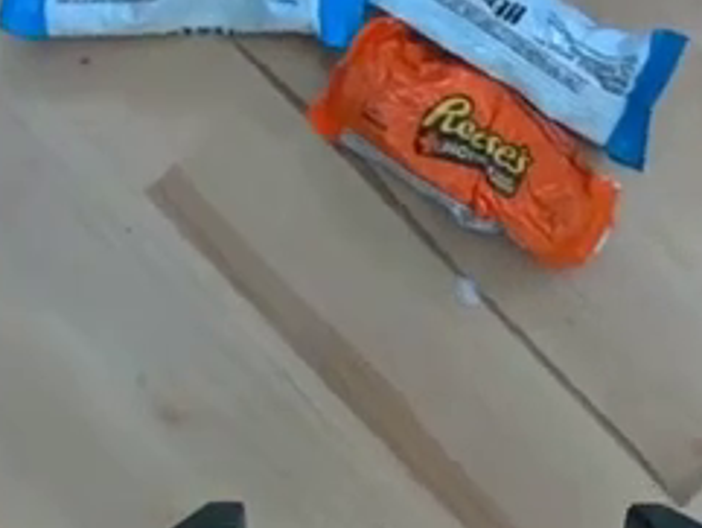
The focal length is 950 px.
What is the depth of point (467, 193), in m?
0.228
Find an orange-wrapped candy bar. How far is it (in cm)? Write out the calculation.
Location: (412, 109)
Opposite edges: (342, 64), (608, 233)
Size in pixels = √((608 - 342)² + (233 - 64)²) = 315 px
Actual size ≈ 7.7 cm
Depth = focal length · actual size / size in pixels = 950 · 7.7 / 315 = 23.2 cm
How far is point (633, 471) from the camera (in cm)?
24.3
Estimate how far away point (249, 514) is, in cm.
24.4
